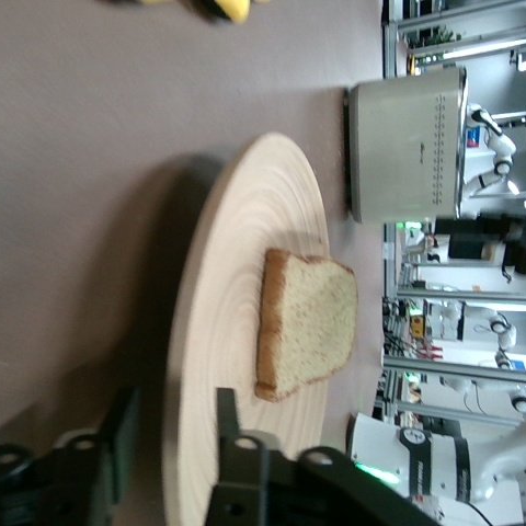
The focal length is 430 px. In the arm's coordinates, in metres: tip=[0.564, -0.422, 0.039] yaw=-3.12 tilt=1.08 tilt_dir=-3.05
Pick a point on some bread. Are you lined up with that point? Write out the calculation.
Bread: pixel (310, 293)
Where the gripper would land, going straight down: (174, 427)
Error right in the image ≈ 0.208 m
Error up in the image ≈ 0.035 m
Image right, in the arm's axes = (cos(yaw), sin(yaw)) = (cos(-3.12), sin(-3.12)) = (-1.000, -0.022)
Image up, in the arm's axes = (-sin(yaw), cos(yaw)) = (0.022, -1.000)
Move = error right · image right + error up · image up = 0.208 · (-1.000, -0.022) + 0.035 · (0.022, -1.000) = (-0.207, -0.040) m
New position = tip + move = (0.564, -0.422) + (-0.207, -0.040) = (0.357, -0.462) m
Distance to move = √((-0.207)² + (-0.040)²) = 0.211 m
Lined up (within 0.02 m)? 0.211 ≥ 0.02, so no
